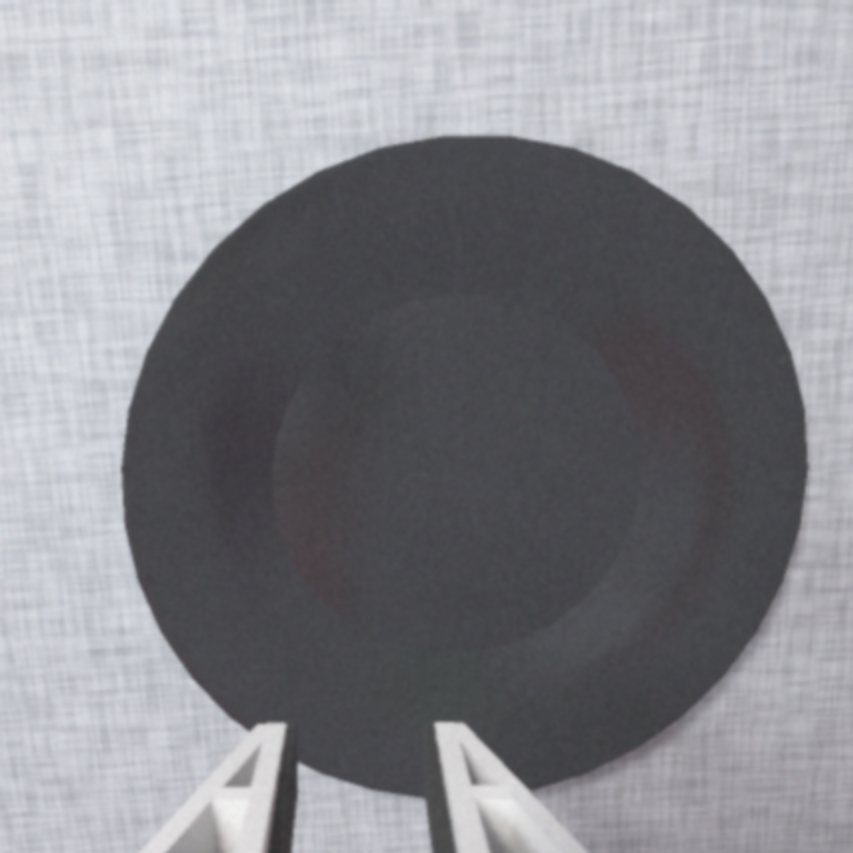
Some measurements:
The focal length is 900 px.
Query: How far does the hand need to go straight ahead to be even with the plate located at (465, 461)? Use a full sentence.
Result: The forward distance from the fingertips along the approach axis to the plate located at (465, 461) is 15.8 centimeters.
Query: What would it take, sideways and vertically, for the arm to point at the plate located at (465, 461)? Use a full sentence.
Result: You point straight at the plate located at (465, 461) after moving 3.6 centimeters right and 2.0 centimeters up.
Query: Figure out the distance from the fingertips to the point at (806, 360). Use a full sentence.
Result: Right now, the point at (806, 360) is 22.9 centimeters from the gripper tips.
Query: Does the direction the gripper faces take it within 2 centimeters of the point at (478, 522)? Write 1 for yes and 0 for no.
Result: 0
